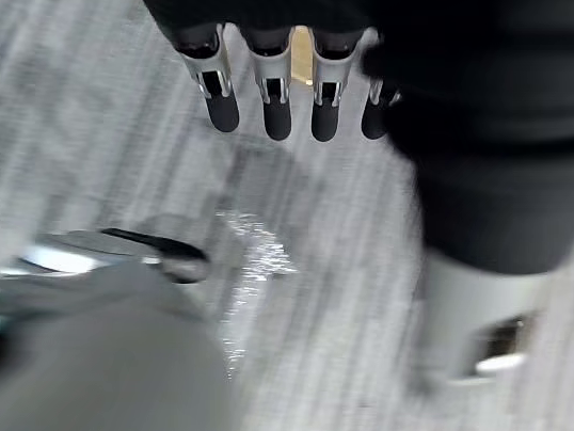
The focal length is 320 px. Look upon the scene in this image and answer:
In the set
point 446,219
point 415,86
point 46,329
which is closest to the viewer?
point 415,86

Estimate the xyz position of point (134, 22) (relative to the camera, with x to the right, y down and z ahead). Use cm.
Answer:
(-26.6, -34.1, 59.5)

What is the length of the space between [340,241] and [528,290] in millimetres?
513

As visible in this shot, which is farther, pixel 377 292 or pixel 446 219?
pixel 377 292

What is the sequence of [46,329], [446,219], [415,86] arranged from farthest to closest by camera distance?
[46,329]
[446,219]
[415,86]

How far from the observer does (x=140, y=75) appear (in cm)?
59.5

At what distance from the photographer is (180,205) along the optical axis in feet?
1.953

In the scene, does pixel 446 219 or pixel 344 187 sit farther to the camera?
pixel 344 187

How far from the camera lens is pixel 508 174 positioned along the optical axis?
82 millimetres

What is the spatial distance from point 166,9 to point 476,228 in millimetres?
108

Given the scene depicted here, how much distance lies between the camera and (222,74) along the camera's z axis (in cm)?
13.6

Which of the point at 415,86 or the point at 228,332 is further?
the point at 228,332

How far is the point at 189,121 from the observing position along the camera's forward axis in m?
0.604

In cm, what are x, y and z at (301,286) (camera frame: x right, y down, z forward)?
(2.9, 13.6, 61.5)

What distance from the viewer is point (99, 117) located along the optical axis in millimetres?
585

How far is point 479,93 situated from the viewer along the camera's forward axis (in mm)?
71

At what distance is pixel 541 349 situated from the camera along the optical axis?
731 mm

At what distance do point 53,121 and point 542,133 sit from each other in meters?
0.685

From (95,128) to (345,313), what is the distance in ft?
1.821

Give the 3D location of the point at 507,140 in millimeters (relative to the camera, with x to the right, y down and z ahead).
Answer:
(56, -19, 77)

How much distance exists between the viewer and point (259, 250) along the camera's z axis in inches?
24.03

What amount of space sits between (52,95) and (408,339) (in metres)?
0.787

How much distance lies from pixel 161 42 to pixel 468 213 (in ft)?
2.149
